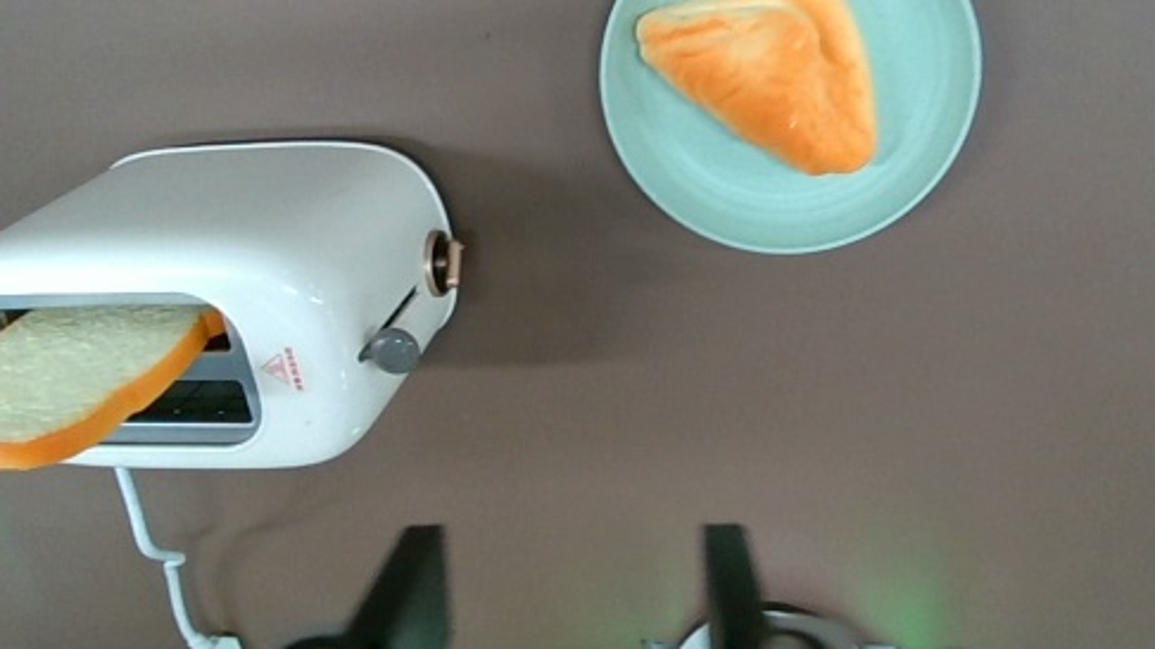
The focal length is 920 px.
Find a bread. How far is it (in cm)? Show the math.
Position in the image: (766, 53)
Endpoints: (690, 99), (865, 64)
Size in pixels = √((865 − 690)² + (99 − 64)²) = 178 px
Physical size ≈ 9.3 cm
Depth = focal length × physical size / size in pixels = 920 × 9.3 / 178 = 48.1 cm
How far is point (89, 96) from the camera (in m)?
0.569
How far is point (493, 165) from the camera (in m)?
0.552
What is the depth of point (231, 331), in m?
0.436
